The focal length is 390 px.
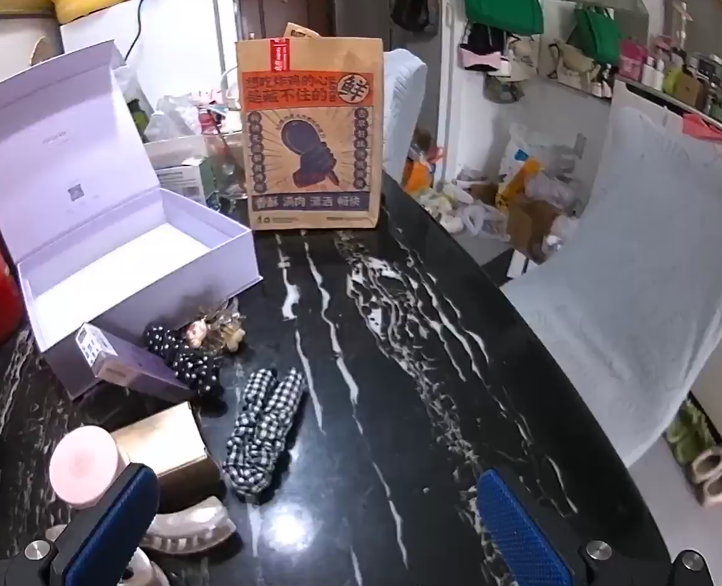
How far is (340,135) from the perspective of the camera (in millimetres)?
405

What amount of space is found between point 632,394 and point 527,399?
498 millimetres

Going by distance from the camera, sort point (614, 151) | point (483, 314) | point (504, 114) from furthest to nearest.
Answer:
point (504, 114), point (614, 151), point (483, 314)

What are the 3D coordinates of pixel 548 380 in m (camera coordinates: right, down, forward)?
(0.160, 0.068, 0.295)

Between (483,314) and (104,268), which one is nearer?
(483,314)

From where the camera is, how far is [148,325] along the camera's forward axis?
0.983 feet

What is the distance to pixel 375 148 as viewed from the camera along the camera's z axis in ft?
1.37

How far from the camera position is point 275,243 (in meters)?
0.45

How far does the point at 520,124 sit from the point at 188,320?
84.11 inches

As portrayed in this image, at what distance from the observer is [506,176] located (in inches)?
79.65

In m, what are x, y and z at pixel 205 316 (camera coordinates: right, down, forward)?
(-0.127, 0.017, 0.300)

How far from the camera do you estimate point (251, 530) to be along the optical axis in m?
0.19

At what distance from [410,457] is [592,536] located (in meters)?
0.14

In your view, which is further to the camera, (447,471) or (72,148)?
(72,148)

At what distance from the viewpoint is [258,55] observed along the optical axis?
33.8 centimetres

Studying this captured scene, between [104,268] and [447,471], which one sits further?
[104,268]

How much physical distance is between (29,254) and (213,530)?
41.1 cm

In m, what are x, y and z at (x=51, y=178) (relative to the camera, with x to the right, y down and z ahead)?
(-0.380, -0.165, 0.360)

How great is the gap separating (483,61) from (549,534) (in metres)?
2.07

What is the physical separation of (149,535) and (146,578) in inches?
1.19

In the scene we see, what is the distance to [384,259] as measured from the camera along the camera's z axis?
0.42m

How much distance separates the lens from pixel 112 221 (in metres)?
0.43

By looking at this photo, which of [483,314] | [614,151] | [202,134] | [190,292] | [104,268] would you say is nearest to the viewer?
[190,292]
